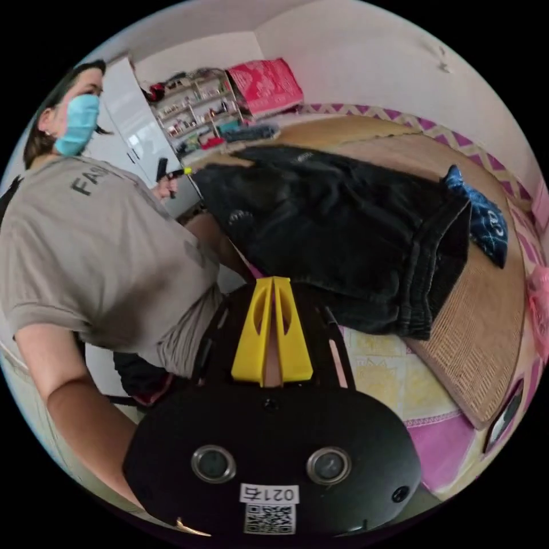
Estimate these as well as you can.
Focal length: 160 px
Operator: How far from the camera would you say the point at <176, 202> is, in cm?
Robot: 204.3 centimetres
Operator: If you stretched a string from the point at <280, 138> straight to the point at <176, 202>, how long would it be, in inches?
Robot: 76.3 inches
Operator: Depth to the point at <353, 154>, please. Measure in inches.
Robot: 22.0 inches
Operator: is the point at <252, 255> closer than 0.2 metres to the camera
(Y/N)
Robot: N
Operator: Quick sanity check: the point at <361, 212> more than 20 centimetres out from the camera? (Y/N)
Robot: Y
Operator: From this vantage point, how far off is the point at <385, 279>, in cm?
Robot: 27.2 centimetres
